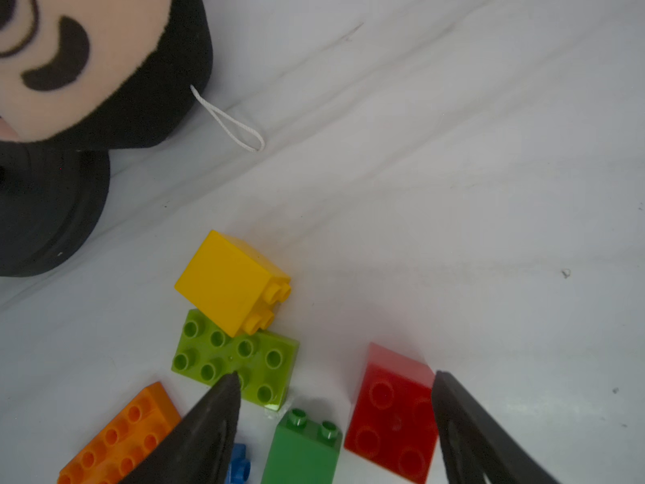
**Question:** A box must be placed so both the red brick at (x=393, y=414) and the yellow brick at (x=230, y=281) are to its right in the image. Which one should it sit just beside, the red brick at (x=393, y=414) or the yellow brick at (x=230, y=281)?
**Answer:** the yellow brick

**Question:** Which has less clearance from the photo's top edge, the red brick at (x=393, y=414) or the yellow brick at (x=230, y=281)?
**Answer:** the yellow brick

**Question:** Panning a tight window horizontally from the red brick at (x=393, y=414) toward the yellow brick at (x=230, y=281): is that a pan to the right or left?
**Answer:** left

